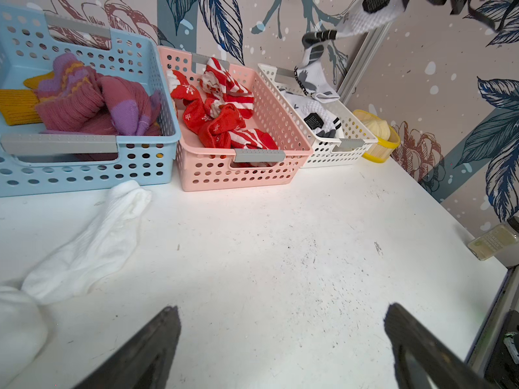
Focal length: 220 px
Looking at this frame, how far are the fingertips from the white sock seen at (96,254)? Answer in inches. 8.5 in.
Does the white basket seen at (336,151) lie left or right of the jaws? Right.
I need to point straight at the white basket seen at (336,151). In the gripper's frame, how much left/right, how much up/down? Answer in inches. Right by 4.9 in, then down by 2.3 in.
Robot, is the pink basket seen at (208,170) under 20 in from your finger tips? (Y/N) Y.
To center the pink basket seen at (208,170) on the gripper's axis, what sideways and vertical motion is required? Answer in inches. Left by 3.9 in, then down by 1.0 in.
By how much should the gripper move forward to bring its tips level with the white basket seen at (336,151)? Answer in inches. 15.8 in.
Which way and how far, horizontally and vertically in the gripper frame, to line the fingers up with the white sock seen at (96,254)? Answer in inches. Left by 7.1 in, then down by 2.4 in.
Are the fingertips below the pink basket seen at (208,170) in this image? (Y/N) Y.
